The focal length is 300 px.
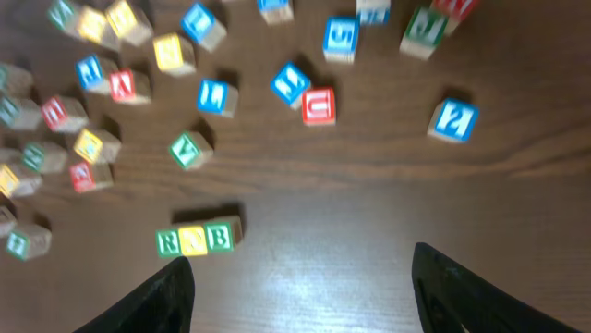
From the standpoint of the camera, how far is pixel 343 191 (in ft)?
1.038

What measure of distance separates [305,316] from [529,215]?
249 mm

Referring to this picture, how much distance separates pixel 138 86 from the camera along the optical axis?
13.24 inches

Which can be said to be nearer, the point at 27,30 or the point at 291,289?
the point at 291,289

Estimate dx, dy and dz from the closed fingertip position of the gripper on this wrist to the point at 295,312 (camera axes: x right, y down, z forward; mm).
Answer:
(3, 130, 240)

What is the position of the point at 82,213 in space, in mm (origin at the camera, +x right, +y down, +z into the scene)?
(-273, 63, 387)

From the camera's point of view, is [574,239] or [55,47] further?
[55,47]

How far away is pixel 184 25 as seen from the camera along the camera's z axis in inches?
12.28

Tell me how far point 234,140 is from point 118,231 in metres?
0.195

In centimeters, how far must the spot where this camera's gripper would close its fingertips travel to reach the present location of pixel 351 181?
22.9

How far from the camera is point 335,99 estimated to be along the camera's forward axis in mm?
313

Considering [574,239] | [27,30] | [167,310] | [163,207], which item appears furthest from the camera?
[27,30]

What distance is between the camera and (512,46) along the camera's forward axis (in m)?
0.278

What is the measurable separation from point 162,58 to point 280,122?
144 millimetres

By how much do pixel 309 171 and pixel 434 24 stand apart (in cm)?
17.9

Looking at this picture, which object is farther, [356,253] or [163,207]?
[163,207]

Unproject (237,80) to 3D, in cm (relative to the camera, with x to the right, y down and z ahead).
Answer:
(-6.1, -9.4, 33.4)

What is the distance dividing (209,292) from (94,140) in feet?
0.728

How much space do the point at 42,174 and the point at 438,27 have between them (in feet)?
1.645

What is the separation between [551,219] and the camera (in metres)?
0.278

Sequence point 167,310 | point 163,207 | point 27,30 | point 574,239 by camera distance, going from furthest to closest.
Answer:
point 27,30 → point 163,207 → point 574,239 → point 167,310

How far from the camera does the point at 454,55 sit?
288 millimetres

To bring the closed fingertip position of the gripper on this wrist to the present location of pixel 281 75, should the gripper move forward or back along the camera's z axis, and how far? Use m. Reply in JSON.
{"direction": "forward", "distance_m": 0.198}

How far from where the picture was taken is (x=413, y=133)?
11.79 inches

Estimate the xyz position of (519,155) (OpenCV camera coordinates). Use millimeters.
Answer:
(215, -9, 281)

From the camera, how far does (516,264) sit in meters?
0.286

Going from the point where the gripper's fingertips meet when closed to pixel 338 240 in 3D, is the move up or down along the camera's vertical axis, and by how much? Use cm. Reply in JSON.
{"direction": "down", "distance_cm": 4.5}
